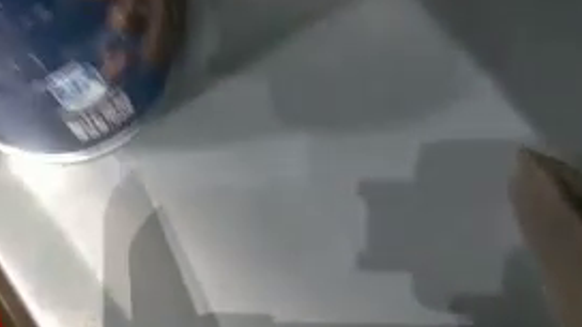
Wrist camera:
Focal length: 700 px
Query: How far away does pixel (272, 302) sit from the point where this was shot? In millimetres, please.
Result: ~198 mm
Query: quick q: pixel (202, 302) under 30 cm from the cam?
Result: Yes
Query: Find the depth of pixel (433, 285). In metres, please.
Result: ~0.203 m
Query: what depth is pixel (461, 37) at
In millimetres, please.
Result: ~226 mm
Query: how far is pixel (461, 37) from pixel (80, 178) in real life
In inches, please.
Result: ~4.9 in
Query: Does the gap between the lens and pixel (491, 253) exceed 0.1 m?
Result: Yes
